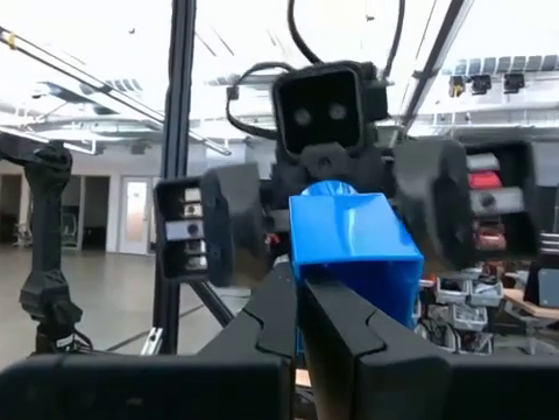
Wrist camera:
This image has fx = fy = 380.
Question: Estimate depth: point (27, 82). (in m) Just the number.
Answer: 4.22

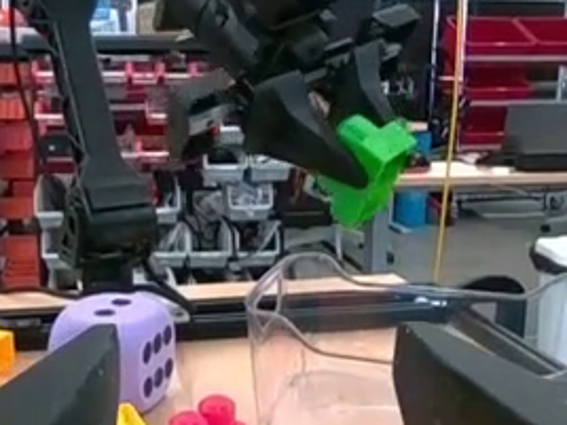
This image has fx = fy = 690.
Question: Estimate depth: point (204, 176). (in m) Just the number.
Answer: 2.28

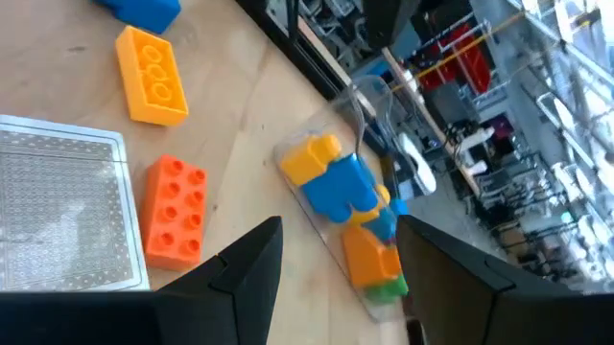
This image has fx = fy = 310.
Question: Estimate depth: point (578, 274). (in m) Just the number.
Answer: 3.88

